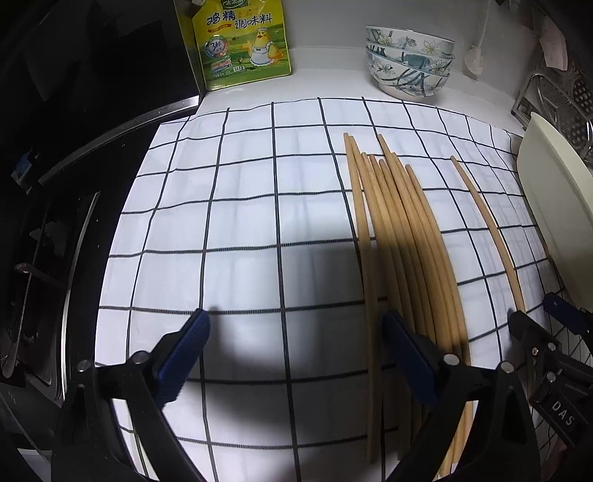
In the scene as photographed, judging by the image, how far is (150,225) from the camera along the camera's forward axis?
0.141m

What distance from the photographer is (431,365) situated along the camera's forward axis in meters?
0.064

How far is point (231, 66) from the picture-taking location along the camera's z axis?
0.231 m

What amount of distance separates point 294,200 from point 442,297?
0.380 feet

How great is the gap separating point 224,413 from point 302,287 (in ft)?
0.278

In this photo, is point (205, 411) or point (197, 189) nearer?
point (205, 411)

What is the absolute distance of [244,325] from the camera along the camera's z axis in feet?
0.382

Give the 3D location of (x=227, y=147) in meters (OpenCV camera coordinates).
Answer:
(-0.059, -0.088, 0.176)

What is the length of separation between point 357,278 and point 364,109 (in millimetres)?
172

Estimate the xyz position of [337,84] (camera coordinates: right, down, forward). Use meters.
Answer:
(0.056, -0.223, 0.247)

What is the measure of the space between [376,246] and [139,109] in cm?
35.3

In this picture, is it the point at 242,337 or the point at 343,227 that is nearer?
the point at 242,337

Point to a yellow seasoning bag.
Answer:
(245, 41)

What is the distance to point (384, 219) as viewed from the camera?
143mm

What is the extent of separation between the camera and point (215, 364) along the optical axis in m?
0.106

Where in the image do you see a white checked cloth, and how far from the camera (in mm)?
(241, 223), 145 mm

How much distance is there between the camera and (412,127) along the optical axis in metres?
0.186

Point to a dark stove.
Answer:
(45, 230)

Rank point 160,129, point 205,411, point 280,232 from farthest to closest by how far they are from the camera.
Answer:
point 160,129
point 280,232
point 205,411

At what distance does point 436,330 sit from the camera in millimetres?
108
